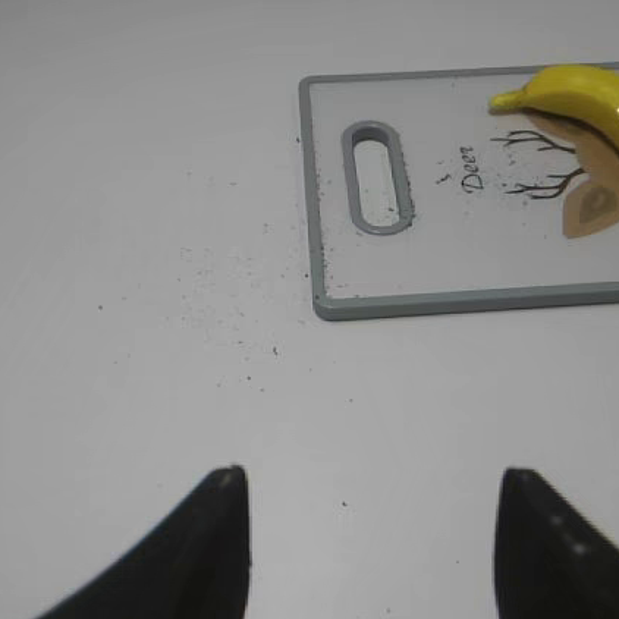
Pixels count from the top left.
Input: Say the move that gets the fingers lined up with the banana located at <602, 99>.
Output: right 154mm / up 49mm
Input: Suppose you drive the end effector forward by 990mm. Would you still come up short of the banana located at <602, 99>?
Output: nope
